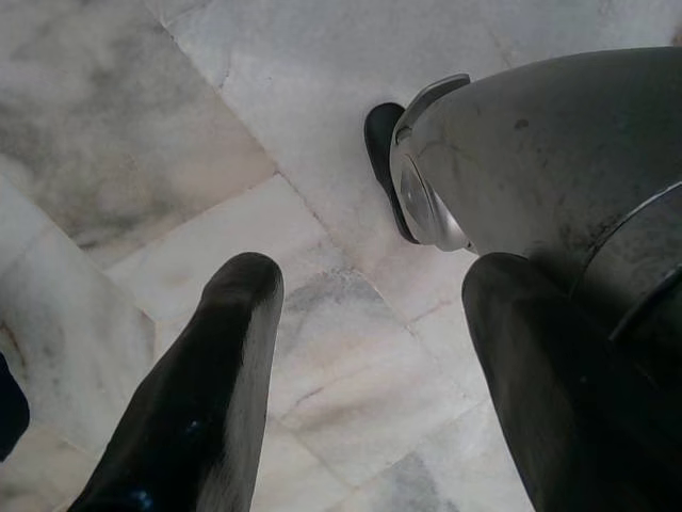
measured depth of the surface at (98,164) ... 57 centimeters
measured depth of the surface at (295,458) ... 73 centimeters
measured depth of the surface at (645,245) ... 7 centimeters
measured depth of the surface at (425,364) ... 67 centimeters
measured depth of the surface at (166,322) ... 64 centimeters
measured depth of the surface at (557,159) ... 9 centimeters
